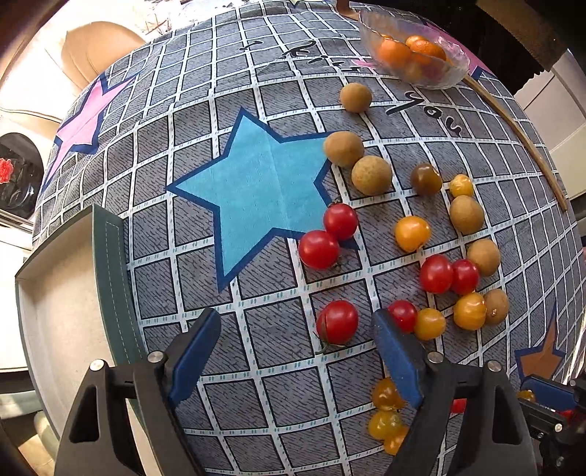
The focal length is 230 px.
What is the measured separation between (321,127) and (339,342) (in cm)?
14.6

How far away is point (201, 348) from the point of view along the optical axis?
0.291 feet

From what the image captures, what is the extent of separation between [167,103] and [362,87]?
18.5 centimetres

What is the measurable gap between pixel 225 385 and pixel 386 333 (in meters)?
0.101

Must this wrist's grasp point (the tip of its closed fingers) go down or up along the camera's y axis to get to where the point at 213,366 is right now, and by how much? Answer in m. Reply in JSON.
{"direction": "down", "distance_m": 0.038}

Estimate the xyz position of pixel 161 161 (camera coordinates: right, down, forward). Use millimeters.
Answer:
(-109, -72, 152)

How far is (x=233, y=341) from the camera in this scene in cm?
12.5

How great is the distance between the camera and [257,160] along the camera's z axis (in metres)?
0.147

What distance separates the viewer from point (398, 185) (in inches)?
5.57

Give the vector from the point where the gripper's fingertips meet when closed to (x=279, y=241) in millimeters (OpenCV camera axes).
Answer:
(-9, -40, 5)

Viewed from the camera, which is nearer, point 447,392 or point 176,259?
point 447,392

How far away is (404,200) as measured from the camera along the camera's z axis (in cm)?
13.9

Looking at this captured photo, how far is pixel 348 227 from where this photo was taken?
123 millimetres

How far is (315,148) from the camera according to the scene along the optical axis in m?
0.148

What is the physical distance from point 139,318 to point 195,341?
81mm

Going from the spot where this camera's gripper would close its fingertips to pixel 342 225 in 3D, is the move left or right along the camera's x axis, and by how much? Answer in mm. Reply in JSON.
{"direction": "right", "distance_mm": 26}

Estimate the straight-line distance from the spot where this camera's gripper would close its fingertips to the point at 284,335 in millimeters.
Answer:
17

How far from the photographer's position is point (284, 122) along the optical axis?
0.501ft

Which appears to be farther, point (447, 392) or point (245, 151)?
point (245, 151)

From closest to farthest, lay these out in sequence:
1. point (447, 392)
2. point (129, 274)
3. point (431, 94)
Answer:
point (447, 392) < point (129, 274) < point (431, 94)

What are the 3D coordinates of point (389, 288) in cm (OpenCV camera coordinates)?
(5.7, 2.4, 12.8)

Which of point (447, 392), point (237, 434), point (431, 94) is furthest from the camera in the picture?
point (431, 94)

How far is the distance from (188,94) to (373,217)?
208 millimetres

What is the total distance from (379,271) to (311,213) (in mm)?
55

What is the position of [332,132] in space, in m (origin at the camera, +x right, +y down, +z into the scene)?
(0.027, -0.087, 0.150)

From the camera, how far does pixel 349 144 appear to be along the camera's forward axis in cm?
12.6

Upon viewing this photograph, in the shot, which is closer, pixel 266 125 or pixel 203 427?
pixel 203 427
